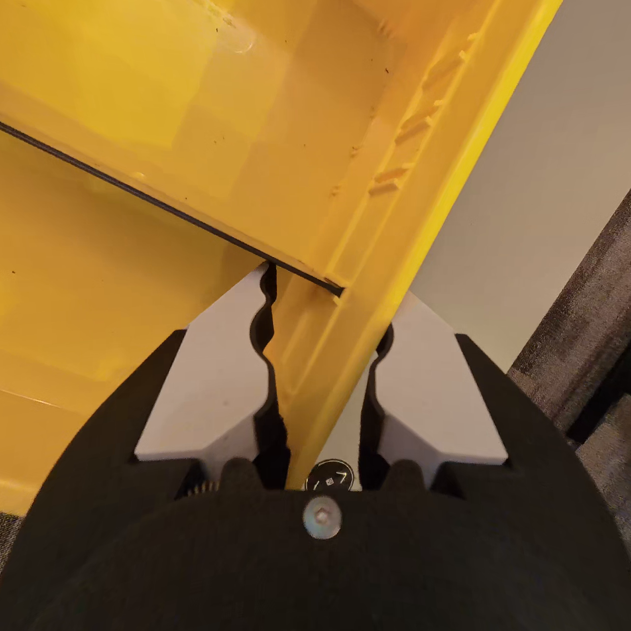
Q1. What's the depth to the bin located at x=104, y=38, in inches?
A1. Roughly 5.6 inches from the viewpoint.

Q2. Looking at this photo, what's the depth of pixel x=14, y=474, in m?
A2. 0.152 metres, roughly.

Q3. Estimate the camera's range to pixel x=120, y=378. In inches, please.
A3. It's about 7.4 inches away.

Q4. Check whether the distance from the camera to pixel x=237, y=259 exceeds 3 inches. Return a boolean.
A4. true

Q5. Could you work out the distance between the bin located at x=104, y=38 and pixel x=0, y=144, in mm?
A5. 69 millimetres or so.

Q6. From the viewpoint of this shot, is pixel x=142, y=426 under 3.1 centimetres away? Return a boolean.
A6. false

